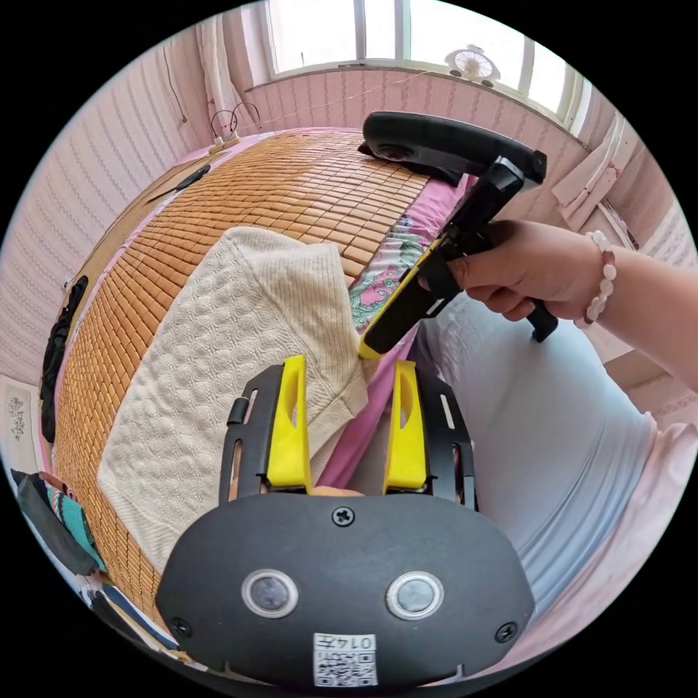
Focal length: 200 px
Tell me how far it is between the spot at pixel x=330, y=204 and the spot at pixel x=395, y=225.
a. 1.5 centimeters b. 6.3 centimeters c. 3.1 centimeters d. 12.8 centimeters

d. 12.8 centimeters

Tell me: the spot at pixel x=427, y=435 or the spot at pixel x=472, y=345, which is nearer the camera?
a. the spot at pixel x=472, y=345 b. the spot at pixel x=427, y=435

b. the spot at pixel x=427, y=435

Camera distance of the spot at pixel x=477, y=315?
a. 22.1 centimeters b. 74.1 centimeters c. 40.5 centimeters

a. 22.1 centimeters

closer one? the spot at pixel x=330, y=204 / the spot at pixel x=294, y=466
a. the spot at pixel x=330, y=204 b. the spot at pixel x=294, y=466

b. the spot at pixel x=294, y=466

